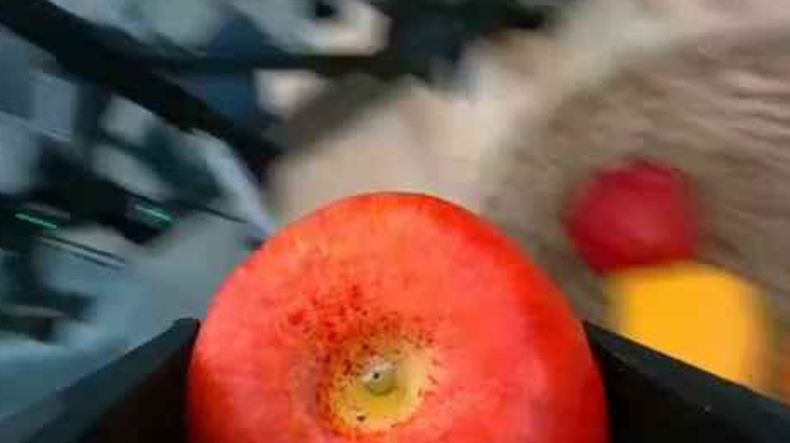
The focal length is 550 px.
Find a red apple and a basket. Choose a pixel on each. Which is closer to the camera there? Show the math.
Red apple: at (398, 431), depth: about 7.7 cm
Basket: at (758, 108), depth: about 31.2 cm
Compare the depths: 7.7 < 31.2
Answer: red apple
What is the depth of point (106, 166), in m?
0.77
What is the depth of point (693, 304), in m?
0.30
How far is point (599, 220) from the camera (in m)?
0.35
